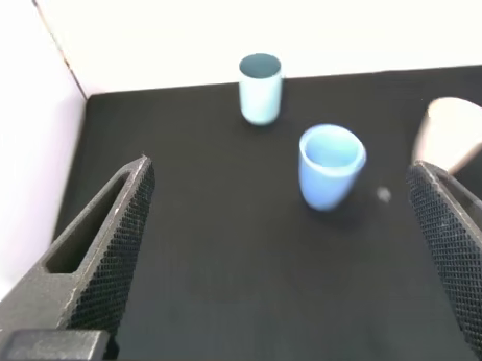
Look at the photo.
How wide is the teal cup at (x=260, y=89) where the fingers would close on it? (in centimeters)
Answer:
6.7 cm.
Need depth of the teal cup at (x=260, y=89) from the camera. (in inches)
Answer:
20.0 in.
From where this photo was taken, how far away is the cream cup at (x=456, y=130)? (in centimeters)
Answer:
42.7 cm.
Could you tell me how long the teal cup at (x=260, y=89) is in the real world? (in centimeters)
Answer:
11.5 cm.
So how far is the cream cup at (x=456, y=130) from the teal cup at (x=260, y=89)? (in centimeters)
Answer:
27.2 cm.
